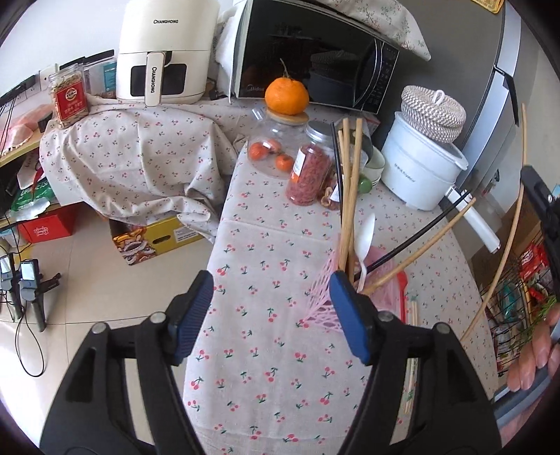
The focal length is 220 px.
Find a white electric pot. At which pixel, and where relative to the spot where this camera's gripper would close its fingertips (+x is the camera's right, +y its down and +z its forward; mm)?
[420,172], offset (334, -142, 258)

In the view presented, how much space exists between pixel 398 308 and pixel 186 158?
0.532 m

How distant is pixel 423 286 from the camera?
0.313 metres

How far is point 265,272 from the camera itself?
28.8 centimetres

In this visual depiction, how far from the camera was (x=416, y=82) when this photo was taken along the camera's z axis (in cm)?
51.0

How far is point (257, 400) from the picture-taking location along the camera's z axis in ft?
0.570

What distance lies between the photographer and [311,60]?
0.389 m

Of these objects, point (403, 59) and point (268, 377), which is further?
point (403, 59)

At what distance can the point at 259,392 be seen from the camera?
18.1 centimetres

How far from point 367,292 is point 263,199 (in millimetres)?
242

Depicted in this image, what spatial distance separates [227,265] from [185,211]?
1.065 feet

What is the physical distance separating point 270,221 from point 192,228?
31.5 cm

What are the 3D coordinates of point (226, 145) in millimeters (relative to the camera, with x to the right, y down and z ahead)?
(-107, -181, 494)

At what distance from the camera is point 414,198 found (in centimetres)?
43.4

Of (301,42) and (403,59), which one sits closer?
(301,42)

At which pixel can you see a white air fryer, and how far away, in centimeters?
[164, 52], 27.5 centimeters

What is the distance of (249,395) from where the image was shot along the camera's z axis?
177mm

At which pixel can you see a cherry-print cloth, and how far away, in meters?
(265, 265), 0.295 meters

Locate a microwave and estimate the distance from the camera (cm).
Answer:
(315, 59), 38.8 cm

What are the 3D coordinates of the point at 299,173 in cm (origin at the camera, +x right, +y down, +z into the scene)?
(4.7, -7.7, 34.9)

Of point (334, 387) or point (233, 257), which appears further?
point (233, 257)
